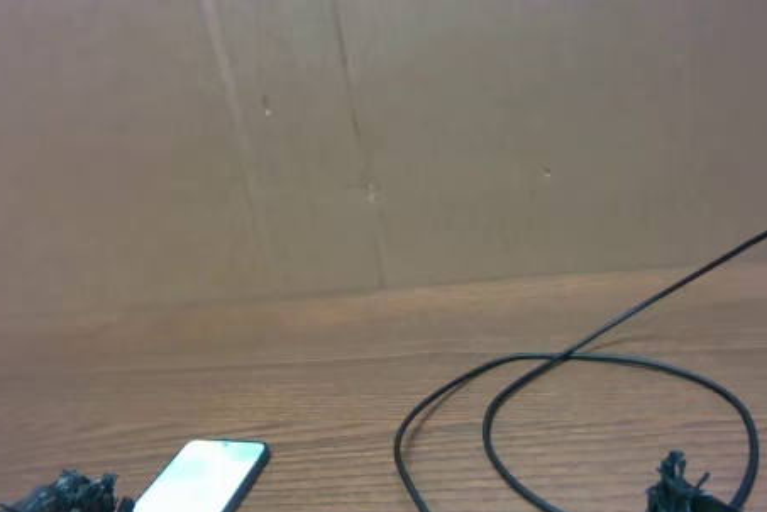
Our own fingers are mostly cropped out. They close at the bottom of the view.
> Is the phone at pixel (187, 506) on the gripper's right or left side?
left
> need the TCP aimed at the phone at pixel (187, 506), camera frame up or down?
down
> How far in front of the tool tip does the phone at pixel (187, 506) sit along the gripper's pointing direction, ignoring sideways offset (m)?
0.208 metres
